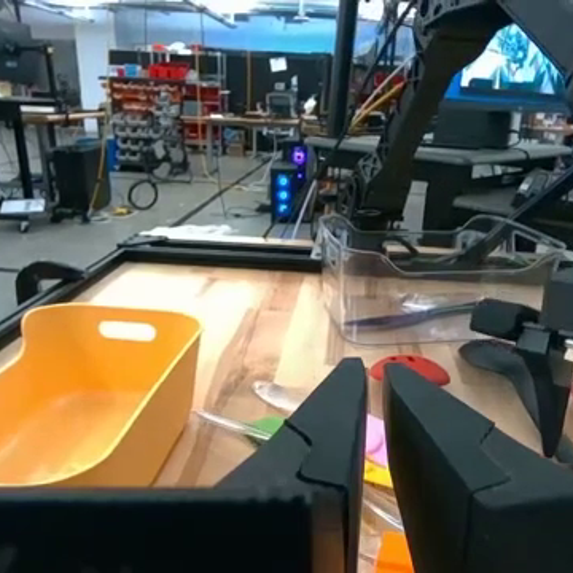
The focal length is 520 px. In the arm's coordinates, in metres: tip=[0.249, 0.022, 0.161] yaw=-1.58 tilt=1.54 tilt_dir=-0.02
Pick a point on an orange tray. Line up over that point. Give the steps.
Orange tray: pixel (70, 422)
Spot straight below the gripper: below the image
Error right in the image ≈ -0.201 m
Error up in the image ≈ 0.237 m
Image right, in the arm's axes = (cos(yaw), sin(yaw)) = (cos(-1.58), sin(-1.58)) = (-0.009, -1.000)
Image up, in the arm's axes = (-sin(yaw), cos(yaw)) = (1.000, -0.009)
Move = error right · image right + error up · image up = -0.201 · (-0.009, -1.000) + 0.237 · (1.000, -0.009) = (0.239, 0.199) m
New position = tip + move = (0.249, 0.022) + (0.239, 0.199) = (0.488, 0.221) m
Distance to move = √(0.239² + 0.199²) = 0.311 m
Lined up already (within 0.02 m)? 0.311 ≥ 0.02, so no
